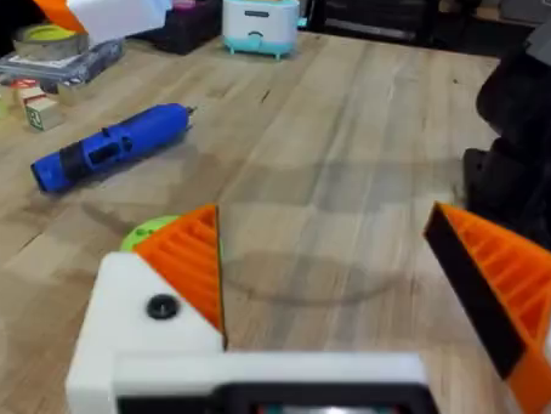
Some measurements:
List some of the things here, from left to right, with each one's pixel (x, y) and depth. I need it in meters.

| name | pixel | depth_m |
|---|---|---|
| wooden letter block | [27, 95] | 0.588 |
| wooden letter block | [43, 114] | 0.563 |
| tape roll | [45, 43] | 0.661 |
| wooden letter block | [72, 92] | 0.621 |
| blue electric screwdriver | [137, 136] | 0.491 |

